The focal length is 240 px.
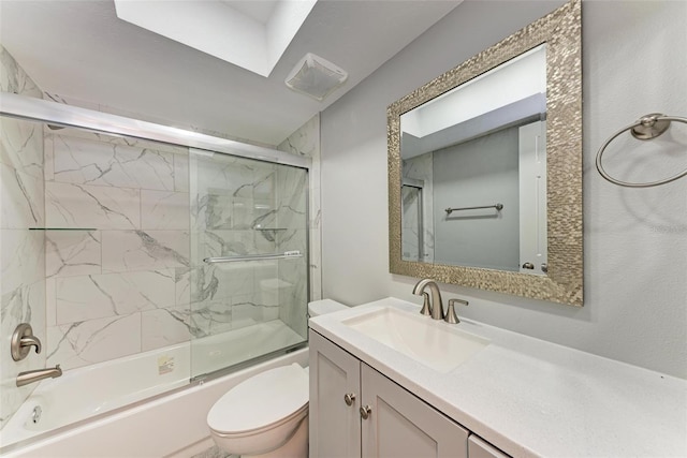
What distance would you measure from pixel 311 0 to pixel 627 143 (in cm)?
118

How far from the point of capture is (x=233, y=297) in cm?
175

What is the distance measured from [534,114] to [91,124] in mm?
1948

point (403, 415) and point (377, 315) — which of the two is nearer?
point (403, 415)

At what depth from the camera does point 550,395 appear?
539mm

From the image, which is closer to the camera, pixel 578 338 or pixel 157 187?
pixel 578 338

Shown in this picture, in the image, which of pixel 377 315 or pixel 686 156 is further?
pixel 377 315

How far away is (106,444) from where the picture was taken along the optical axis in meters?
1.16

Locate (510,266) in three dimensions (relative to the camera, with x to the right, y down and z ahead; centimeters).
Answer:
(61, 14, 87)

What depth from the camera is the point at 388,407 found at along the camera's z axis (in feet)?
2.19

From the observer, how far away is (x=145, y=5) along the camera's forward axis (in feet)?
3.50

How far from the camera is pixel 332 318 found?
1.01 metres

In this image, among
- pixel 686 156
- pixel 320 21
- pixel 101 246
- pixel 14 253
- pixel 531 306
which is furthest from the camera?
pixel 101 246

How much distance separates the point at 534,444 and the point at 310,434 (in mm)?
938

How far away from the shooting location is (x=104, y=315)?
5.68ft

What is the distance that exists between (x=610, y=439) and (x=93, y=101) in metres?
2.84

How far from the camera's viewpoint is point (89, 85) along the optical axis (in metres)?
1.48

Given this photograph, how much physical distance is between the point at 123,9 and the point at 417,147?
142 cm

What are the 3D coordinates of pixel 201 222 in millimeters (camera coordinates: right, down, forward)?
(-930, -42, 1555)

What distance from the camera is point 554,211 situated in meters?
0.75

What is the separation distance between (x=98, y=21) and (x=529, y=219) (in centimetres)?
195

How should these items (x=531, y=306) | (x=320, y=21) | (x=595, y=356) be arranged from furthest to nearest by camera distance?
(x=320, y=21) > (x=531, y=306) > (x=595, y=356)

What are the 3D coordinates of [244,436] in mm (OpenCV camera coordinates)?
(-427, 890, 1021)
